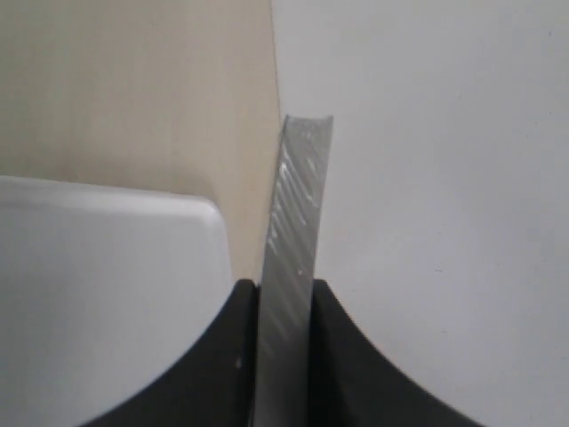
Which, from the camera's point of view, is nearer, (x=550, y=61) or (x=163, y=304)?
(x=163, y=304)

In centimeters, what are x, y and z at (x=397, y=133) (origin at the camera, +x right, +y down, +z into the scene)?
(13.5, -7.2, 51.5)

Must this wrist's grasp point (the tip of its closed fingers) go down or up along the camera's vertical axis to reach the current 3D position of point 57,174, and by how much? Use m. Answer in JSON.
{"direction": "up", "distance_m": 0.047}

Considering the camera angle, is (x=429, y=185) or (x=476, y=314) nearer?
(x=476, y=314)

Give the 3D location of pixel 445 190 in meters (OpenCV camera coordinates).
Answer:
(0.173, -0.004, 0.469)

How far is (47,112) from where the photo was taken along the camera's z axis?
32.9 cm

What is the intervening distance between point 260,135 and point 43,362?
0.371 m

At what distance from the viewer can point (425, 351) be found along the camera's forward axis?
44.7 centimetres

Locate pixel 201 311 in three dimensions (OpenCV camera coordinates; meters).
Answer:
(-0.076, 0.108, 0.407)

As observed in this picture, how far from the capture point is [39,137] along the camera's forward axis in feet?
1.045

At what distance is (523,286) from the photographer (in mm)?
410

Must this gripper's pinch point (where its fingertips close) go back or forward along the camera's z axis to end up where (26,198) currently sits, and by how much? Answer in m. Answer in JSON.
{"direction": "forward", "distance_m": 0.176}

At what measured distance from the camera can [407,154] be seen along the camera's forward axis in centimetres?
50.2

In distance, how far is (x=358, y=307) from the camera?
0.497m

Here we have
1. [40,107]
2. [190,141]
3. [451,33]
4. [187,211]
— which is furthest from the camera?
[451,33]

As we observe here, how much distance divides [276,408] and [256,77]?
1.825 feet

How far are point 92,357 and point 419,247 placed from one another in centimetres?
32.9

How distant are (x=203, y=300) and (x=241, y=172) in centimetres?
16.7

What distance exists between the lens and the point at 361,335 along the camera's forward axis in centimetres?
8.9

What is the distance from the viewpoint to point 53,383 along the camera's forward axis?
280 millimetres

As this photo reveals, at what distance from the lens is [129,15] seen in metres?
0.429

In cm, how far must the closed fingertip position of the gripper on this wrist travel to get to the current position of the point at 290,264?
2.7

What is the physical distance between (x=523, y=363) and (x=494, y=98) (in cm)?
26.0

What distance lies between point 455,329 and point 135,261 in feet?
1.017

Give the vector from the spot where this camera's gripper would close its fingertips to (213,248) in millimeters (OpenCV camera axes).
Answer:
(-69, 22, 322)

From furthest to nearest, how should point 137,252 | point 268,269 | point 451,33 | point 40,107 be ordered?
point 451,33
point 137,252
point 40,107
point 268,269

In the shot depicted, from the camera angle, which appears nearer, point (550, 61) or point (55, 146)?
point (55, 146)
